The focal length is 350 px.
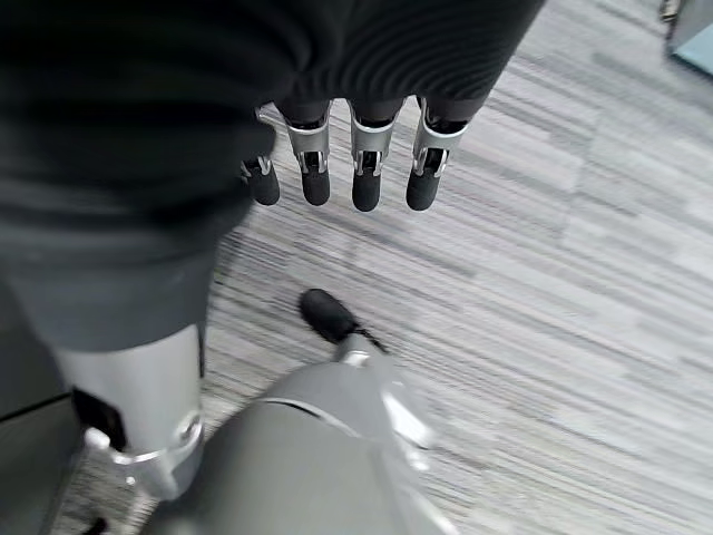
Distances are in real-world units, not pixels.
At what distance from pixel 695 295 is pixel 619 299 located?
153mm

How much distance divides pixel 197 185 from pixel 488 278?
0.65 metres

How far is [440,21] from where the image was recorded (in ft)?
0.21

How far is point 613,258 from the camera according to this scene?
651 mm

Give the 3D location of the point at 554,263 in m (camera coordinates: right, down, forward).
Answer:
(0.391, -0.037, 0.644)

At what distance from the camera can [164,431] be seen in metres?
0.08

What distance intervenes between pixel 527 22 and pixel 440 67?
18 millimetres

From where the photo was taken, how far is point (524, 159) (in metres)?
0.66

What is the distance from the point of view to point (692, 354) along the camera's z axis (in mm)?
639

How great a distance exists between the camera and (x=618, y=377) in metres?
0.63

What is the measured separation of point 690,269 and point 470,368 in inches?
18.23

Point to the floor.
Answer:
[578, 279]

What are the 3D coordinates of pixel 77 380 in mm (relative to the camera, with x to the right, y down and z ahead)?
(-49, 18, 66)

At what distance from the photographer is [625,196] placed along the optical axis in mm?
664

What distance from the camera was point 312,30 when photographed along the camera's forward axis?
6.2cm

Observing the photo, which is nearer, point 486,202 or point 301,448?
point 301,448

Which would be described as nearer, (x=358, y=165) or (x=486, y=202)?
(x=358, y=165)

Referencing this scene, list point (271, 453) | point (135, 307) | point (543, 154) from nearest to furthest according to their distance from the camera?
point (135, 307) → point (271, 453) → point (543, 154)
